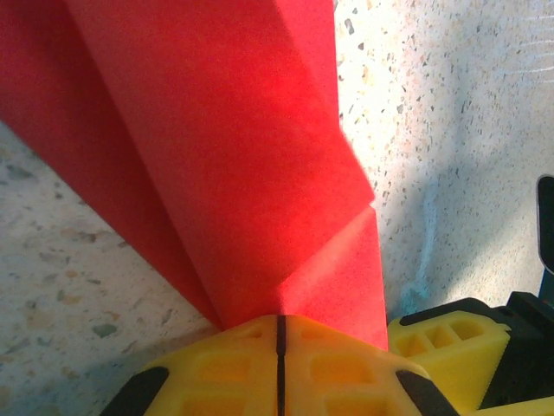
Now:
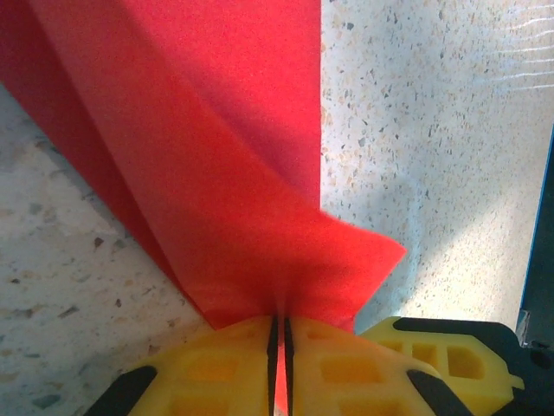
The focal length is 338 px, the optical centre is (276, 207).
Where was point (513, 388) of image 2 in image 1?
moved
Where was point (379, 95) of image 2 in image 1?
[418, 63]
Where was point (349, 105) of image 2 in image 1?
[390, 68]
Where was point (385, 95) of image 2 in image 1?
[424, 64]
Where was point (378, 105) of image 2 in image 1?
[417, 73]
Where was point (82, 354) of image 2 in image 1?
[137, 288]
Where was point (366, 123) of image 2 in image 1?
[405, 90]
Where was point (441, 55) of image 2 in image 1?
[477, 29]
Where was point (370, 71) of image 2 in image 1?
[412, 36]
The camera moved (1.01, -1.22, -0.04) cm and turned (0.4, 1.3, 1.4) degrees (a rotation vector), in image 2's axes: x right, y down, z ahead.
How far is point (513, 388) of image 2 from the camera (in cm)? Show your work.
Same point in image 1: it moved, so can't triangulate
Depth ≈ 9.9 cm
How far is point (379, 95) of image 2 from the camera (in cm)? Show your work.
Same point in image 1: (418, 63)
Lens distortion: small
Corrected for the turn = (418, 63) rotated by (-0.4, -1.3, -1.4) degrees = (405, 64)
Disparity in y = 64 − 95 = -31 px
Pixels from centre = 64 − 207 = -143 px
Depth = (focal length × move down − pixels from centre × move ahead) / disparity = (338 × (-1.22) − (-143) × (-0.04)) / (-31) = (-412.36 − 5.72) / (-31) = -418.08 / (-31) = 13.5 cm
